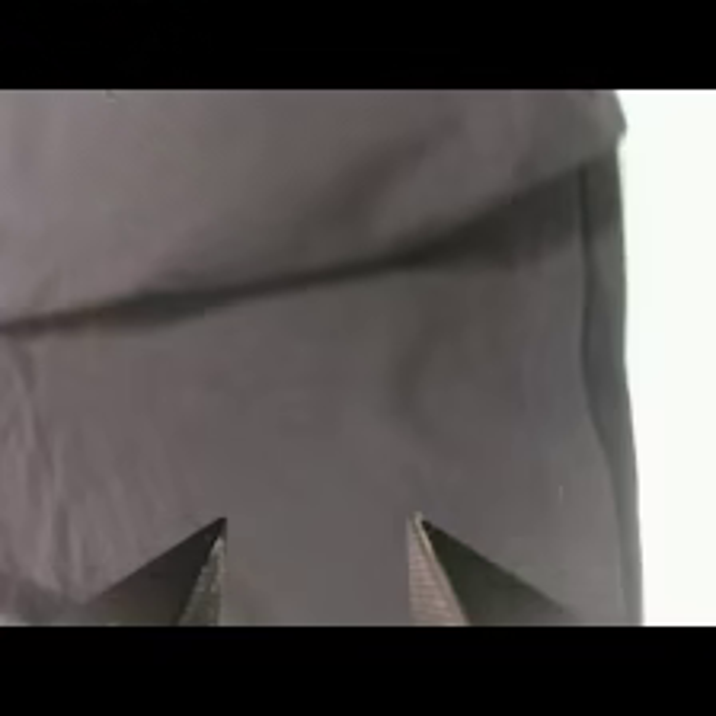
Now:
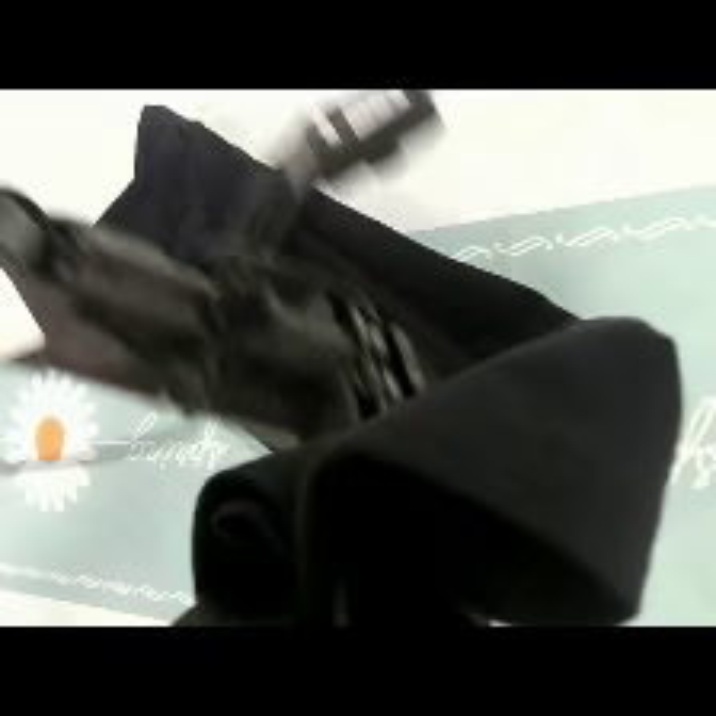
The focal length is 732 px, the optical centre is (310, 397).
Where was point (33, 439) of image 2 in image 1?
out of view
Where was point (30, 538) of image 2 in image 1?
out of view
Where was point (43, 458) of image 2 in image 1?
out of view
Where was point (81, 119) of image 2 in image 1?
out of view
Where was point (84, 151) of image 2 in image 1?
out of view
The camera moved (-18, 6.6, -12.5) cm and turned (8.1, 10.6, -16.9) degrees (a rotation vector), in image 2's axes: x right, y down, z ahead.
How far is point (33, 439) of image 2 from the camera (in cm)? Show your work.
Match in image 1: out of view, so can't triangulate
Depth ≈ 64.4 cm
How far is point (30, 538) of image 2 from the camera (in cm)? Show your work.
Match in image 1: out of view, so can't triangulate
Depth ≈ 63.8 cm
